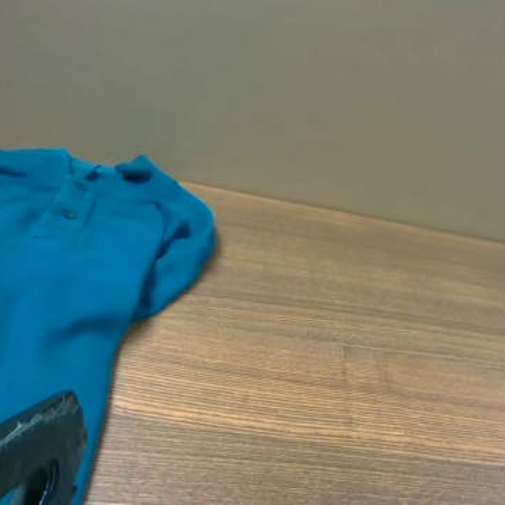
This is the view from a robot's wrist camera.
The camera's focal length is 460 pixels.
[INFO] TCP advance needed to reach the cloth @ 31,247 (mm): 246
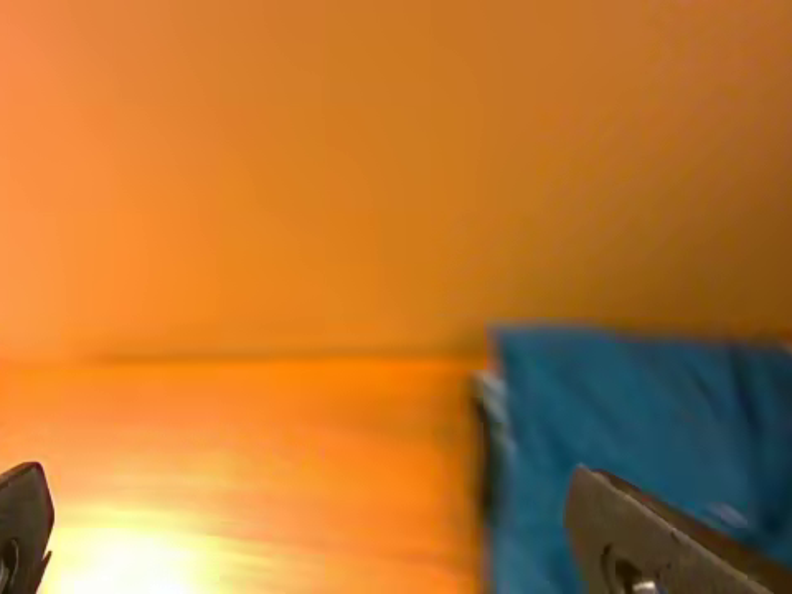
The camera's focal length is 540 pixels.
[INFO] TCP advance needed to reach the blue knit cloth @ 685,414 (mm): 235
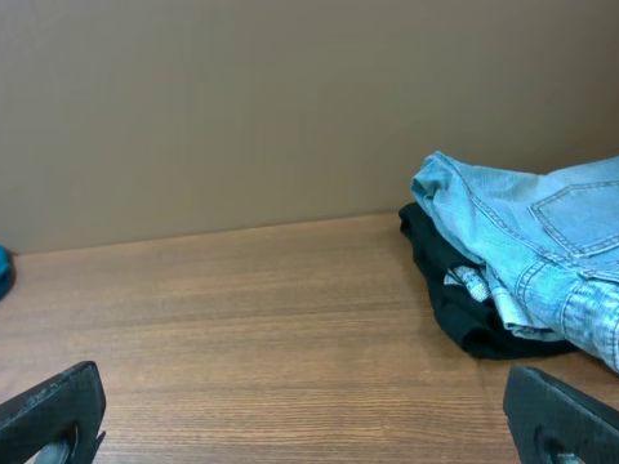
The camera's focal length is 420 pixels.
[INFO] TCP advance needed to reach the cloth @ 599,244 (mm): 262
